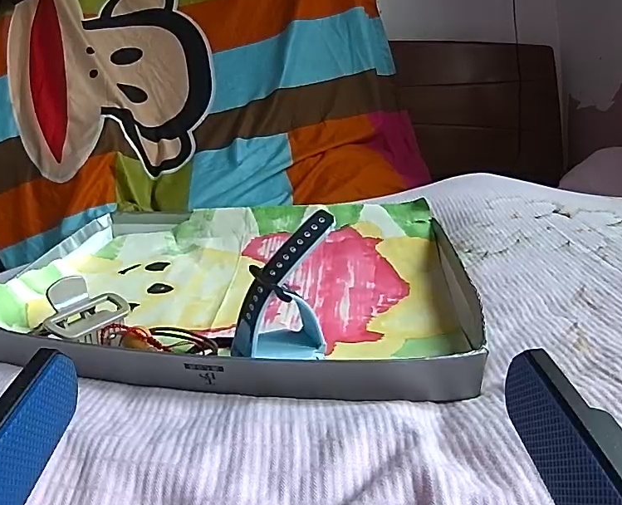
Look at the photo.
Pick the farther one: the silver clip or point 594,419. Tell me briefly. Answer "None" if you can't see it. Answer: The silver clip is further.
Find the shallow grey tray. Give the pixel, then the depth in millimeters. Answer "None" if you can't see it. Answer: 350,377, 274 mm
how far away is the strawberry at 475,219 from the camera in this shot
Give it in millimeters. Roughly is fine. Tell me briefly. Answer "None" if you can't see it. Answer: None
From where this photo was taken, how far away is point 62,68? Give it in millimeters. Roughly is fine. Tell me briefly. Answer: Close to 1294 mm.
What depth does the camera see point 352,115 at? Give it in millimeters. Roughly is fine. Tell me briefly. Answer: The camera is 1468 mm from point 352,115.
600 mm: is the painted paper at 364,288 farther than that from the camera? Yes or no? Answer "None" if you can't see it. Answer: no
